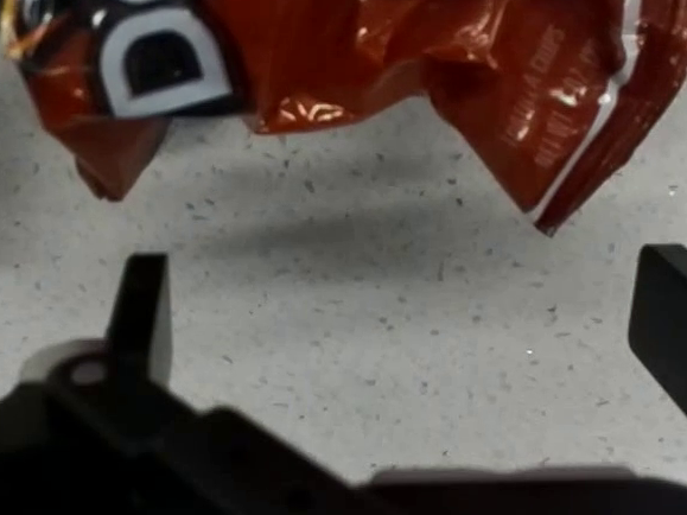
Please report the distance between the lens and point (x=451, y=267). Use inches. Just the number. 9.8
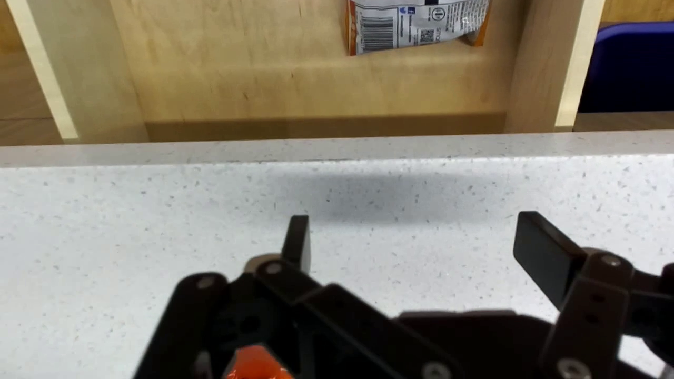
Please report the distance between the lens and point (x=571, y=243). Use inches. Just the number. 5.1
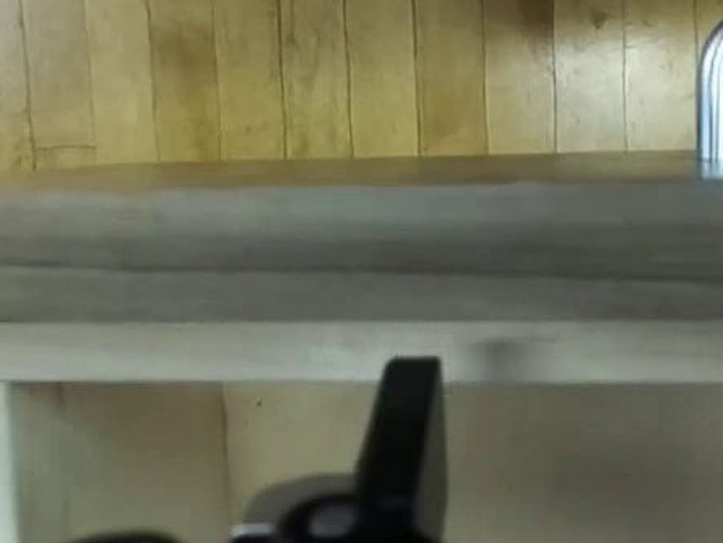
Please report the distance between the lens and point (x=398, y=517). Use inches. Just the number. 4.7
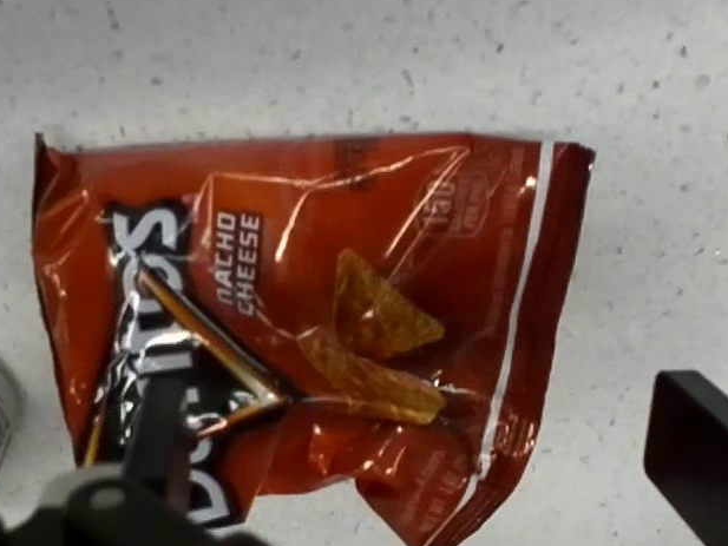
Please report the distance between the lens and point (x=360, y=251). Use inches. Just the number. 9.1
